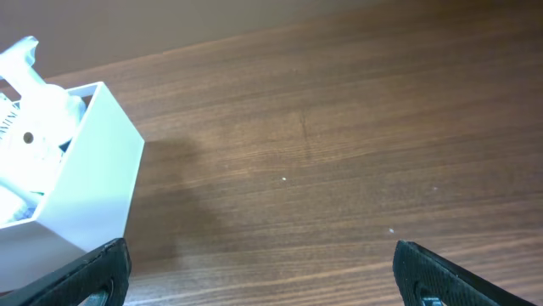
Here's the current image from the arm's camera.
checking depth order, point <75, 20> or the box wall at <94, 179> nearer the camera?
the box wall at <94, 179>
What's the z-distance of the bottle at <34, 102> from the camera, in centimeters?
25.9 cm
Which sits closer to the camera, point <198, 29> or point <517, 261>, in this frame?
point <517, 261>
Quick one: depth of point <372, 242>, in centimeters?
24.9 cm
Where along the depth axis is point <294, 26>, counting from the camera, in centimeters?
57.2 cm
Could you tell me how far apart the bottle at <34, 102> and the box wall at <94, 179> really are, in centimeters?
9.1 cm
